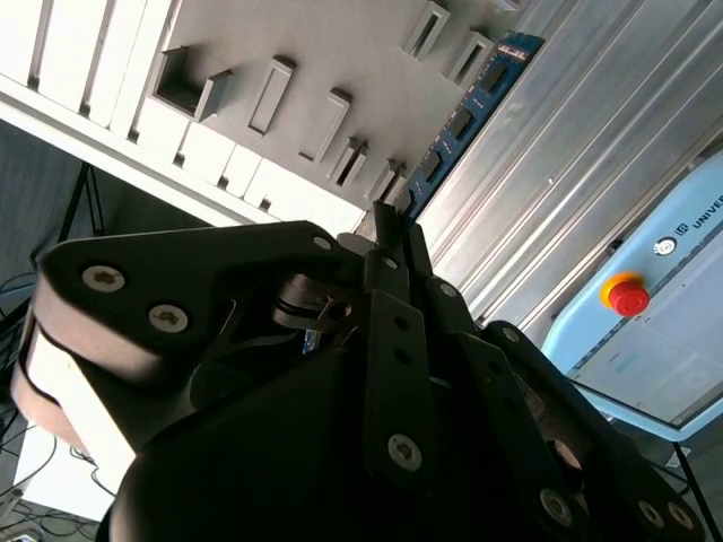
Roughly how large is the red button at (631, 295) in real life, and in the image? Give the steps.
Actual size ≈ 2.8 cm
Edges: (616, 311), (642, 285)
Size in the image = √((642 - 616)² + (311 - 285)²) = 37 px
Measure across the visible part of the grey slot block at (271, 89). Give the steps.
Actual size ≈ 5.7 cm
Edges: (255, 131), (284, 59)
Size in the image = √((284 - 255)² + (131 - 59)²) = 78 px
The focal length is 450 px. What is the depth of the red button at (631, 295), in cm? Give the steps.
Distance from the camera = focal length × actual size / size in the image = 450 × 2.8 / 37 = 34.1 cm
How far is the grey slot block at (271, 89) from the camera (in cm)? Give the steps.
Distance from the camera = focal length × actual size / size in the image = 450 × 5.7 / 78 = 32.9 cm
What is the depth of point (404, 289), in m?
0.119
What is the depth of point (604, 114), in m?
0.345
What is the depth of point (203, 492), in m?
0.055
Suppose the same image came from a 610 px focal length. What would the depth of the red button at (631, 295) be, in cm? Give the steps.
Distance from the camera = focal length × actual size / size in the image = 610 × 2.8 / 37 = 46.2 cm
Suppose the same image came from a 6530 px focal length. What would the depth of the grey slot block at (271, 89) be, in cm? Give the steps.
Distance from the camera = focal length × actual size / size in the image = 6530 × 5.7 / 78 = 477.2 cm
